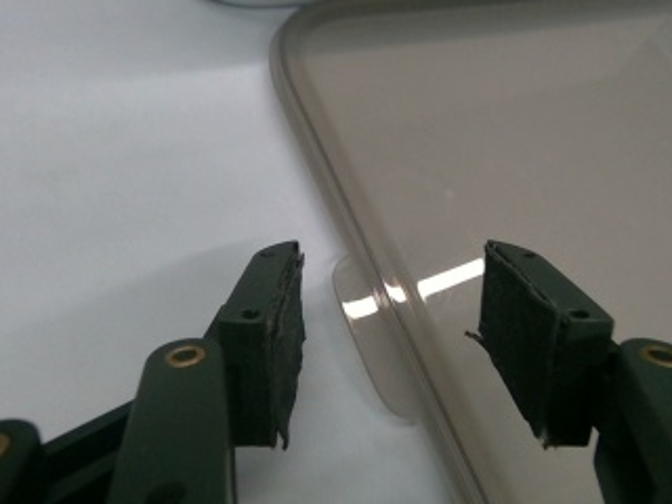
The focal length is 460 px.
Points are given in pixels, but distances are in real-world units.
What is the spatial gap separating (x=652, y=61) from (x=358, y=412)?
0.205 metres

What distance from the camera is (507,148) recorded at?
15.8 cm

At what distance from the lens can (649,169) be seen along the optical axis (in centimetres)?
16.7

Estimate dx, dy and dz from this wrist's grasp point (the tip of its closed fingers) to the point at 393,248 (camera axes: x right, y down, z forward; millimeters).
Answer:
(5, -8, 18)

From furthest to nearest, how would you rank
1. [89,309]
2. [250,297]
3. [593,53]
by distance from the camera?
[593,53]
[89,309]
[250,297]

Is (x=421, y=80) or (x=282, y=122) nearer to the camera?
(x=282, y=122)

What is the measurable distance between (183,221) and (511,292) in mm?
86

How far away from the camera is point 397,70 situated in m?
0.166

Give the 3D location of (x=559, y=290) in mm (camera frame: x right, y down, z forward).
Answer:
(36, 6, 73)

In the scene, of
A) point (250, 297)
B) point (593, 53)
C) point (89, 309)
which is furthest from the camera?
point (593, 53)

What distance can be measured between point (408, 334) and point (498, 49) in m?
0.130

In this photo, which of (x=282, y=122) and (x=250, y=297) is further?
(x=282, y=122)

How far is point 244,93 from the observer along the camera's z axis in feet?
0.485

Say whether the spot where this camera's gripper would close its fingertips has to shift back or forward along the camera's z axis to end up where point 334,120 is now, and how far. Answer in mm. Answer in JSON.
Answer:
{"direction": "forward", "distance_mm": 36}

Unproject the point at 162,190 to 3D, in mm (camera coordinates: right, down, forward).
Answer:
(-48, -17, 127)

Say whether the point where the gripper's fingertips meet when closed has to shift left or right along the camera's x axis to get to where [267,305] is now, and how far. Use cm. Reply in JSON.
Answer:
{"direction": "left", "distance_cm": 2.3}

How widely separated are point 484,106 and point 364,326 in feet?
0.323

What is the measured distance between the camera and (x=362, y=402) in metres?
0.110

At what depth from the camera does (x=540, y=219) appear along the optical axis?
0.480ft

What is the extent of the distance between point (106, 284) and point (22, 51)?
8.4 cm

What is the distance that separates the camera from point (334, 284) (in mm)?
123

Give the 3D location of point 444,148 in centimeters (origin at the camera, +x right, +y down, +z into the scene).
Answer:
(3.6, -3.5, 15.3)

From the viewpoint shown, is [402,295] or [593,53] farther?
[593,53]

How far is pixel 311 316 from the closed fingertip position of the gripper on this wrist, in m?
0.021

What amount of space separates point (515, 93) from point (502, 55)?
0.80 inches

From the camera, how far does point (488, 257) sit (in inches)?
3.58

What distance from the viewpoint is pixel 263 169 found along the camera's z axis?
0.447 feet
